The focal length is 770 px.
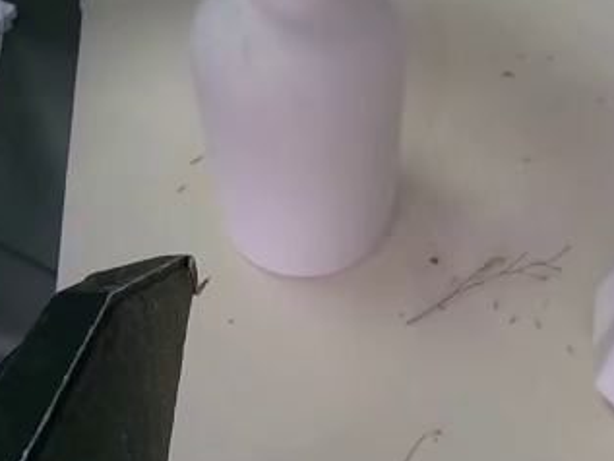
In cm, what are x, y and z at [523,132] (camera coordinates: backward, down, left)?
(-37.8, -5.0, -11.0)

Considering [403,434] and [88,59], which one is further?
[88,59]

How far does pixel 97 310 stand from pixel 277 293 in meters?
0.245

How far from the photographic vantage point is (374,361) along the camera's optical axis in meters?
0.304

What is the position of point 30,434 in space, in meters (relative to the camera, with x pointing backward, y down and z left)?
(-0.063, 0.016, 0.022)

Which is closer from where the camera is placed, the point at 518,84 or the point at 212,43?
the point at 212,43

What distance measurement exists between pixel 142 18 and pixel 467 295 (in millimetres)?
241

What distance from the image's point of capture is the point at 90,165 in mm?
361

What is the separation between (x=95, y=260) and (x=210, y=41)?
4.83 inches

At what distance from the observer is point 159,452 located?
0.298 feet

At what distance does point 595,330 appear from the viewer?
292 mm

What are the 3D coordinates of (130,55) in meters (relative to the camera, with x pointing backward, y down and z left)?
(-0.409, -0.093, 0.093)

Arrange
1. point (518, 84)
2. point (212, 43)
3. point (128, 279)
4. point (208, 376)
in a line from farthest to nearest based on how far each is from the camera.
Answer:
point (518, 84)
point (208, 376)
point (212, 43)
point (128, 279)

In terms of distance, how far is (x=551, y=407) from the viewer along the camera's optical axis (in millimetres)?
291

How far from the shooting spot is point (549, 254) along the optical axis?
13.17 inches

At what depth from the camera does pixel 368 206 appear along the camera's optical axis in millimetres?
303

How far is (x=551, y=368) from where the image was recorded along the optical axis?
0.302 meters

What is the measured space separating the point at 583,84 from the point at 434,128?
9.3 centimetres

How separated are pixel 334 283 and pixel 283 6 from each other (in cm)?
13.1

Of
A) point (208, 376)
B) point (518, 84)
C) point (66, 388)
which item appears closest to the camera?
point (66, 388)

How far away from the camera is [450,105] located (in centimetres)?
38.9

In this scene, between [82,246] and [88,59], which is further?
[88,59]

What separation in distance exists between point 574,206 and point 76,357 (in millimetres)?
317
